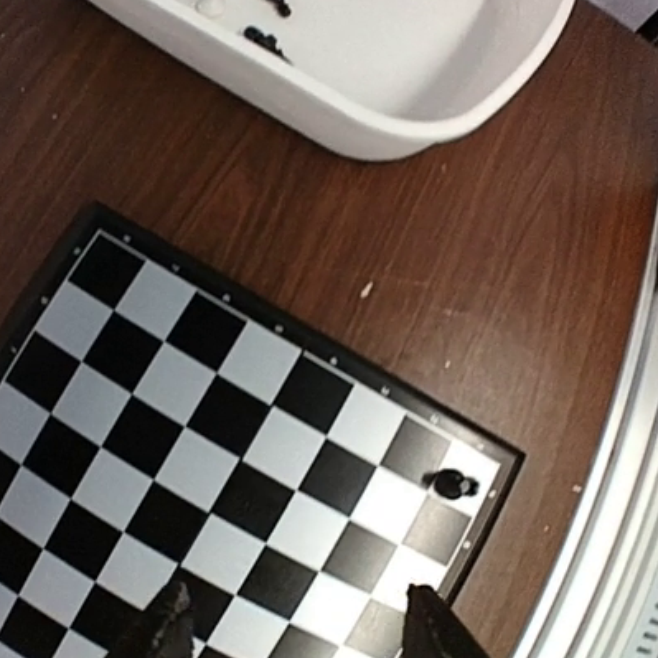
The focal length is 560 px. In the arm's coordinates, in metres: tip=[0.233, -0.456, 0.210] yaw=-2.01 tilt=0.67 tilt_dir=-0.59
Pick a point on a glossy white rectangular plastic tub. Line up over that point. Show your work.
Glossy white rectangular plastic tub: at (408, 43)
Going straight down, the gripper lands at: (255, 515)
Offset right in the image ≈ 0.098 m
Offset up in the image ≈ 0.308 m
Image right, in the arm's axes = (cos(yaw), sin(yaw)) = (cos(-2.01), sin(-2.01)) = (-0.425, -0.905)
Image up, in the arm's axes = (-sin(yaw), cos(yaw)) = (0.905, -0.425)
Move = offset right × image right + offset up × image up = 0.098 × (-0.425, -0.905) + 0.308 × (0.905, -0.425) = (0.237, -0.220) m
Target = tip + move = (0.233, -0.456) + (0.237, -0.220) = (0.470, -0.676) m
Length of the move = √(0.237² + (-0.220)²) = 0.323 m
Lined up already (within 0.02 m)? 0.323 ≥ 0.02, so no
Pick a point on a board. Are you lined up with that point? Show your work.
Board: at (155, 431)
Going straight down, the gripper lands at: (255, 515)
Offset right in the image ≈ -0.051 m
Offset up in the image ≈ 0.041 m
Image right, in the arm's axes = (cos(yaw), sin(yaw)) = (cos(-2.01), sin(-2.01)) = (-0.425, -0.905)
Image up, in the arm's axes = (-sin(yaw), cos(yaw)) = (0.905, -0.425)
Move = offset right × image right + offset up × image up = -0.051 × (-0.425, -0.905) + 0.041 × (0.905, -0.425) = (0.059, 0.029) m
Target = tip + move = (0.233, -0.456) + (0.059, 0.029) = (0.292, -0.427) m
Length of the move = √(0.059² + 0.029²) = 0.066 m
Lined up (within 0.02 m)? 0.066 ≥ 0.02, so no
